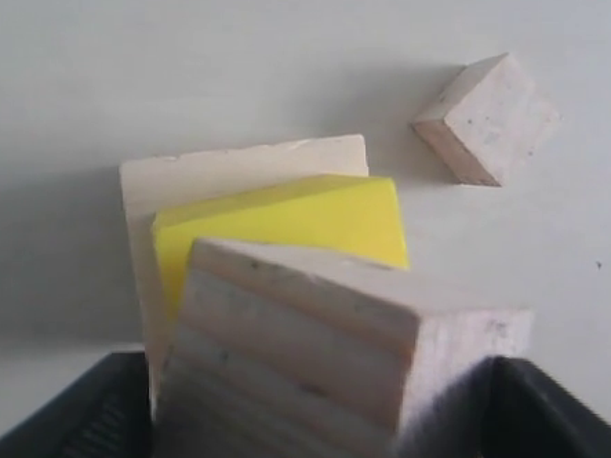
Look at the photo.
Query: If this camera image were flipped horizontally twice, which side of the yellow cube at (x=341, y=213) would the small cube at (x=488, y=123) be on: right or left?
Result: right
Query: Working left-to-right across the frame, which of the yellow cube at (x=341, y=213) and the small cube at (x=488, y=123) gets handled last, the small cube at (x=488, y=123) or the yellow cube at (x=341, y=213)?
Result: the small cube
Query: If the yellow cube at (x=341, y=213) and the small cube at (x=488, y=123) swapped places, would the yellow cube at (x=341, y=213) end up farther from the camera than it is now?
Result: yes
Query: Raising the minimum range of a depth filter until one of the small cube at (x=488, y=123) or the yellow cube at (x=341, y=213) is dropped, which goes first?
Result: the yellow cube
